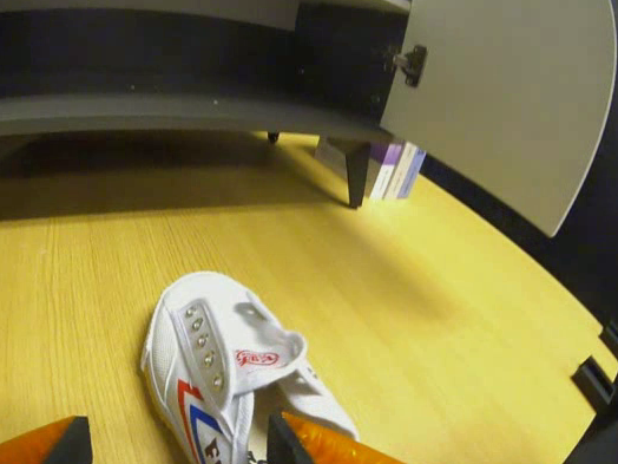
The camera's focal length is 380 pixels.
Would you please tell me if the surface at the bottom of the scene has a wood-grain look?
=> Yes, it does.
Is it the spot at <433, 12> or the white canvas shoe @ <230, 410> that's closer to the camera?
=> The white canvas shoe @ <230, 410>
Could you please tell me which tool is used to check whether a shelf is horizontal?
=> A spirit level.
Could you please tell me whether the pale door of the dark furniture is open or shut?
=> It is open.
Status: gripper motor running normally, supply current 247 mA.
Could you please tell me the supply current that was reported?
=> The reported supply current is 247 mA.
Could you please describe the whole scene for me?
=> A white shoe with red and blue markings rests on a light wood-grain surface, with the orange tips of a gripper at the bottom edge. Behind it is a dark piece of furniture on short legs with a pale door. A few book-like or box-like items stand in the background.
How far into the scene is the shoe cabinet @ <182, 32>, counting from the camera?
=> 18.4 inches
